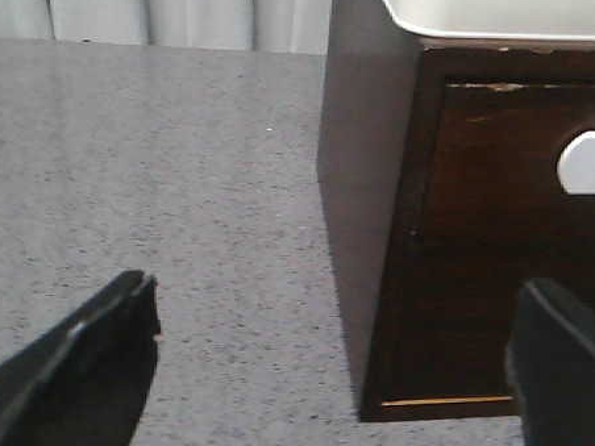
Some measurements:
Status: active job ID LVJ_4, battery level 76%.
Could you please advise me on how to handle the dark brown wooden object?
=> Please approach it slowly and avoid scraping its dark wooden surface with the fingers.
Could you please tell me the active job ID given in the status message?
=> The active job ID is LVJ_4.
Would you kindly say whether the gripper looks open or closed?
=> The gripper looks open, with its two fingers well apart.
What is the distance that the fingertips are from the drawer @ (512,175)? Roughly is fine.
=> 18 cm
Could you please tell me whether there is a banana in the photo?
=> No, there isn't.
